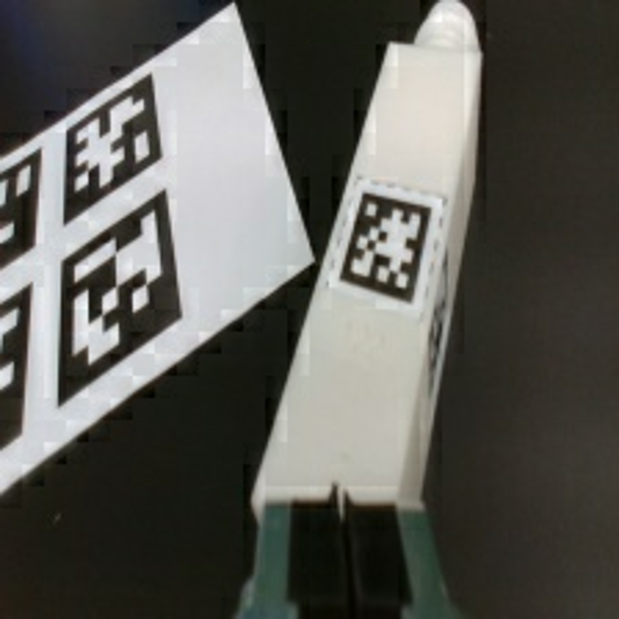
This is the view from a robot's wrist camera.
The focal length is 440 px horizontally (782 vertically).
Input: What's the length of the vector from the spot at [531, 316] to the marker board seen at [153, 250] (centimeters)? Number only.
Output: 14.3
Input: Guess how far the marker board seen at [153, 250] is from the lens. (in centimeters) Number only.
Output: 18.3
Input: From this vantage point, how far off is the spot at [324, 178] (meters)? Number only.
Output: 0.177
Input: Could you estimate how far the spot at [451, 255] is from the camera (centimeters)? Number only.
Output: 12.9
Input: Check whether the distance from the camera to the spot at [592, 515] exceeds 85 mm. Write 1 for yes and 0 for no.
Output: 1
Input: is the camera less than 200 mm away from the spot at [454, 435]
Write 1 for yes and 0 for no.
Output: 1
